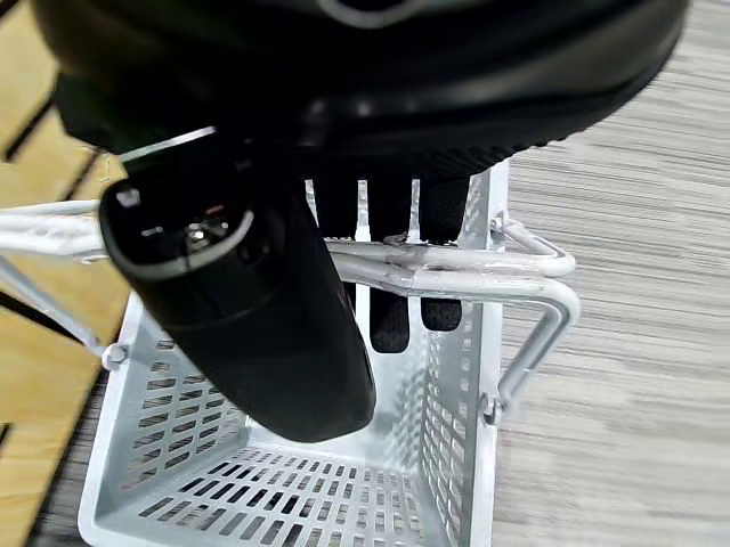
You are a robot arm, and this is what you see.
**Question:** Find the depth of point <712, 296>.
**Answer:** Close to 67.5 centimetres.

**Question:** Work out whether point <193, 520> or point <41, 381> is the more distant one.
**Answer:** I'd go with point <41, 381>.

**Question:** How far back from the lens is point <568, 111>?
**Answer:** Approximately 5.3 centimetres.

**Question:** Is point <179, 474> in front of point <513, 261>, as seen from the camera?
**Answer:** no

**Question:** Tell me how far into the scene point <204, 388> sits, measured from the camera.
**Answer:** Estimated at 31.8 centimetres.

